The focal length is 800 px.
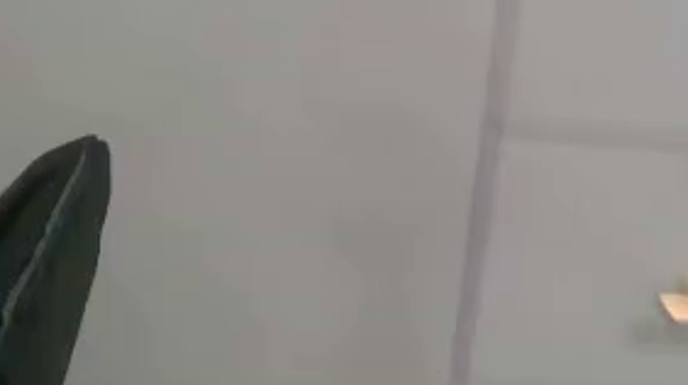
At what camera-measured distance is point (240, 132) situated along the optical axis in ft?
1.77

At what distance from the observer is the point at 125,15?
0.49m

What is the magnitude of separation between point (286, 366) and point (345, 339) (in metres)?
0.06

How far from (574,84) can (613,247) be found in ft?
0.47

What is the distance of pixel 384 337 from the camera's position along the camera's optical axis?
2.139 ft

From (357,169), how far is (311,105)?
58mm

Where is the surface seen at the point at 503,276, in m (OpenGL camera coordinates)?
(0.119, -0.062, -0.595)

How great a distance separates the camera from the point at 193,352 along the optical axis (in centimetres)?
68.2

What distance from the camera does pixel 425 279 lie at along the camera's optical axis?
60.8 cm

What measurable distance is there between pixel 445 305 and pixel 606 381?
15.9 centimetres

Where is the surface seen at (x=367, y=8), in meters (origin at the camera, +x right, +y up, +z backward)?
(0.014, 0.110, -0.476)

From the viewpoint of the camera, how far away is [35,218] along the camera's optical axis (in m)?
0.10

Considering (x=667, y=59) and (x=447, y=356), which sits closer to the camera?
(x=667, y=59)

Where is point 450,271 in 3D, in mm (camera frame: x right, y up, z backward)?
(79, -59, -600)

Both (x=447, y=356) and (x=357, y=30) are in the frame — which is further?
(x=447, y=356)

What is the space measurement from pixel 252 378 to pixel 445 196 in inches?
10.21

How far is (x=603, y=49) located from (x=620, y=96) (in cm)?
3.5

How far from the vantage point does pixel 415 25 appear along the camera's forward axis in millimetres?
479

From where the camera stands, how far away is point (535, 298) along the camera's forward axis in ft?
1.99

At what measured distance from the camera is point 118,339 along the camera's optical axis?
2.229 ft
